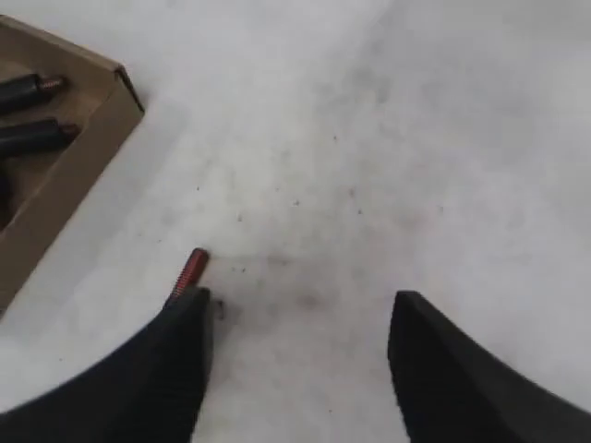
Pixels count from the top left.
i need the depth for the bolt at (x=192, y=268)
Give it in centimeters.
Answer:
23.2 centimeters
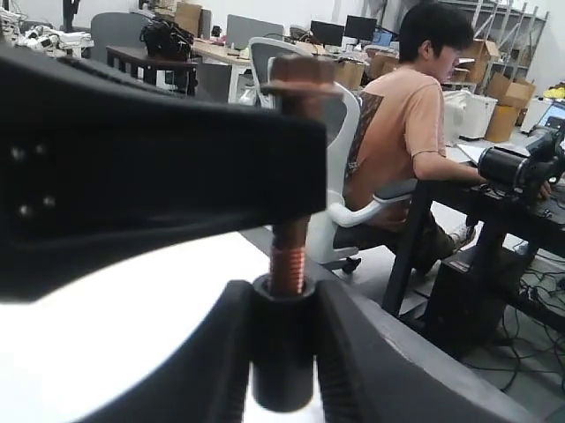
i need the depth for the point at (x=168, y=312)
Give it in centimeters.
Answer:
57.5 centimeters
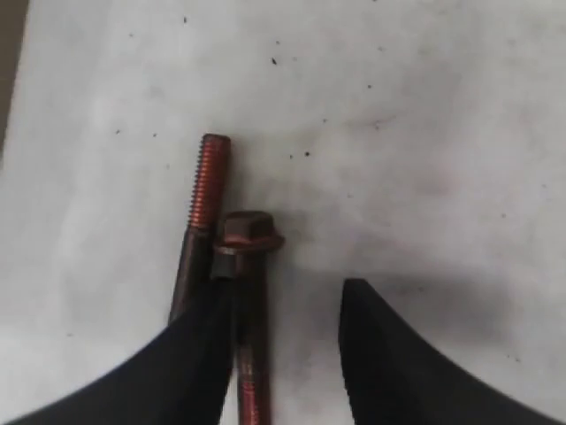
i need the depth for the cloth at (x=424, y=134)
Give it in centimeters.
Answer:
12.3 centimeters
